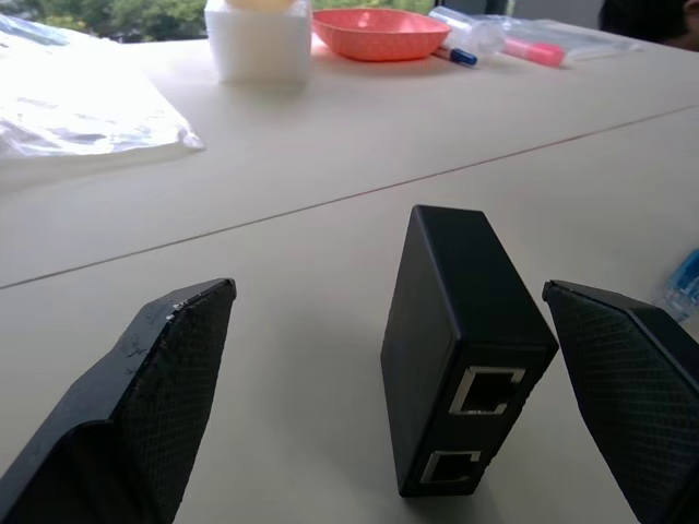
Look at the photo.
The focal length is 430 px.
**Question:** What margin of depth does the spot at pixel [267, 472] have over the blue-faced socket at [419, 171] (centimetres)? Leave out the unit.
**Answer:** Blue-faced socket not visible.

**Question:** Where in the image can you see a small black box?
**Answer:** [458, 349]

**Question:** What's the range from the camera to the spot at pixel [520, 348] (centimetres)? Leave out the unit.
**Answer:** 8.1

